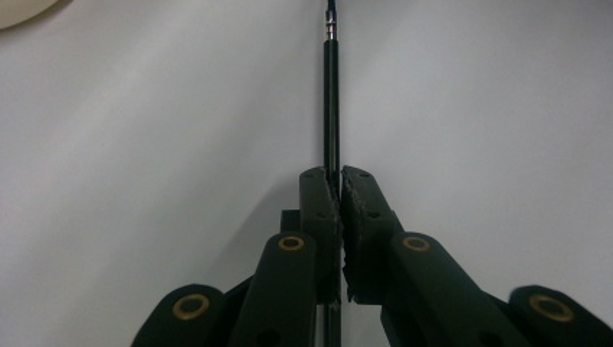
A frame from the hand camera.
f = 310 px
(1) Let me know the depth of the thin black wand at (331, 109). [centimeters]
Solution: about 11.9 cm
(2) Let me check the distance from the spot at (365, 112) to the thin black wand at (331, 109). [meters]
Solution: about 0.013 m
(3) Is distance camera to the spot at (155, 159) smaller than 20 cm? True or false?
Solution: true
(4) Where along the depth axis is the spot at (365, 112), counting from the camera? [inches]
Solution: about 4.8 in
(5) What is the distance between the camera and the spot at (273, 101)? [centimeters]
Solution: about 12.3 cm
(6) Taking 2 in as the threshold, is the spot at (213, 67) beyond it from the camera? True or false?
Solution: true
